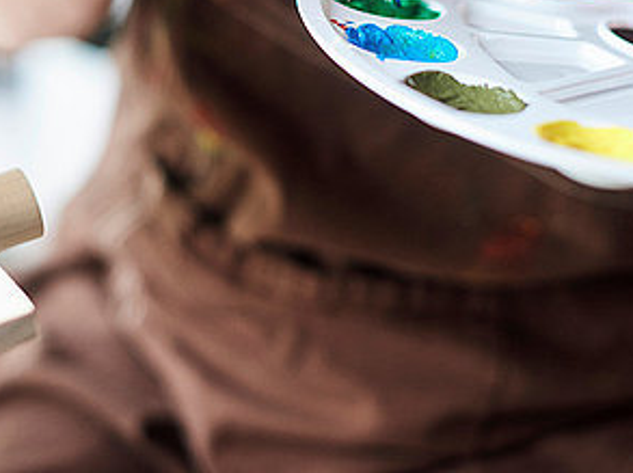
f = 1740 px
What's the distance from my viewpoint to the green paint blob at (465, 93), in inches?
25.2 inches.
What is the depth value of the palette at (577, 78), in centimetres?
67.2 centimetres.
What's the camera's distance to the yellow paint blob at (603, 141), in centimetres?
62.6 centimetres.
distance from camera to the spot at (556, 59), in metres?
0.700 metres.
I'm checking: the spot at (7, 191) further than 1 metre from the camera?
No.
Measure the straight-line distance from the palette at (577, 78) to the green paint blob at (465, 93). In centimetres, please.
5.6 centimetres.
